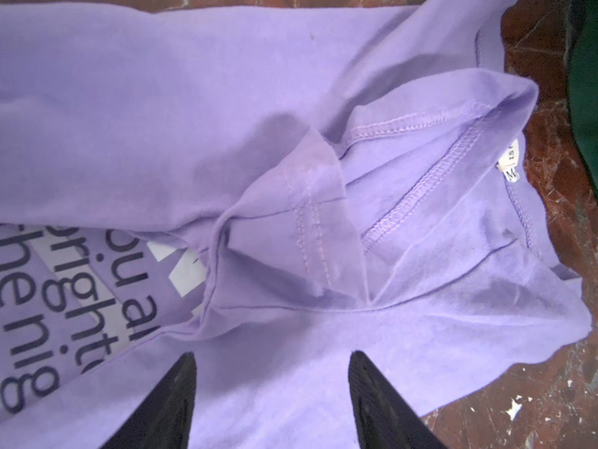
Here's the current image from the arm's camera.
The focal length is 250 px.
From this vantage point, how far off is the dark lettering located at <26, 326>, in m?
about 0.093 meters
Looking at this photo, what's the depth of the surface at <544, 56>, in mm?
about 206 millimeters
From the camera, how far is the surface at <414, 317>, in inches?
about 5.3 inches
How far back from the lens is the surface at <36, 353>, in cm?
about 9.3 centimeters
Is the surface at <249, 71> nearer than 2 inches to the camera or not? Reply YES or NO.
NO
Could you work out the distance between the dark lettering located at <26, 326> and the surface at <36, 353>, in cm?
about 1.1 centimeters
